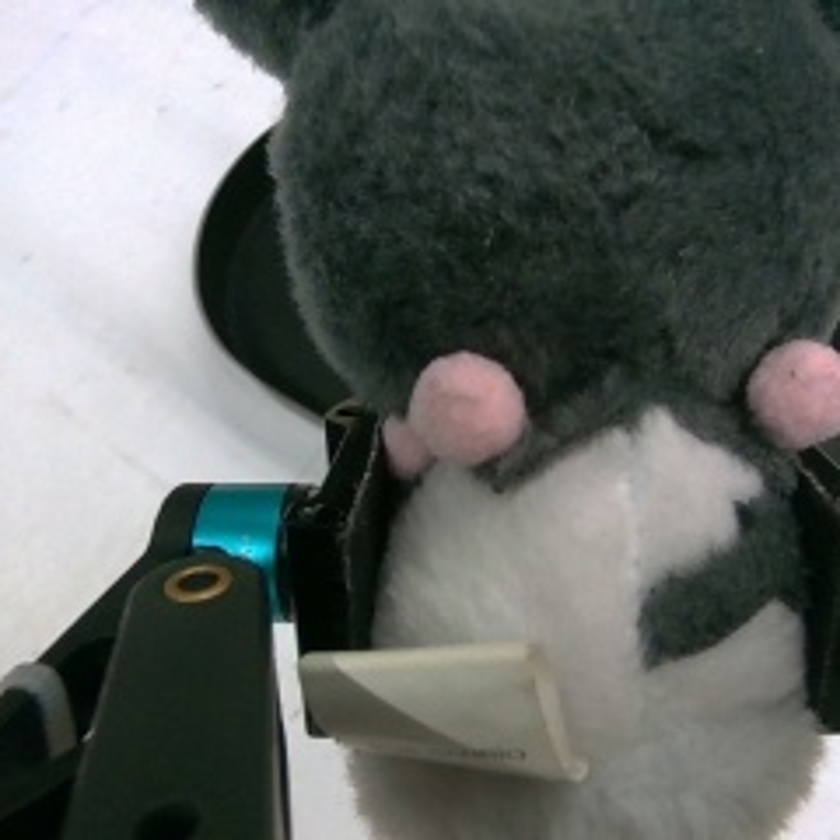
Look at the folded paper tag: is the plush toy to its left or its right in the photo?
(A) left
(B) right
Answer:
B
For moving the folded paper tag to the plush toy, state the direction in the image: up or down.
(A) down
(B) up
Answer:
B
